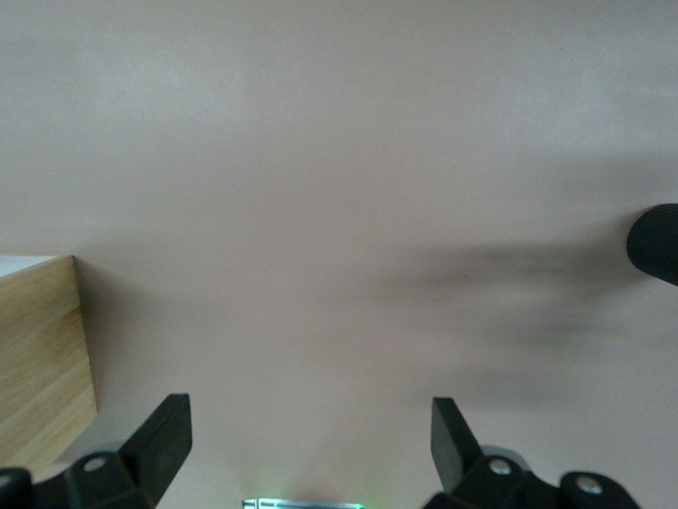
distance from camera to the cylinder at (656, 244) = 495 millimeters.
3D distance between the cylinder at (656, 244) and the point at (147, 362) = 708 millimeters.
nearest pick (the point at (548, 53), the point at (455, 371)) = The point at (548, 53).
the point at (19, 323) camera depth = 484 millimeters.
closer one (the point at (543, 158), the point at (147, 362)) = The point at (543, 158).
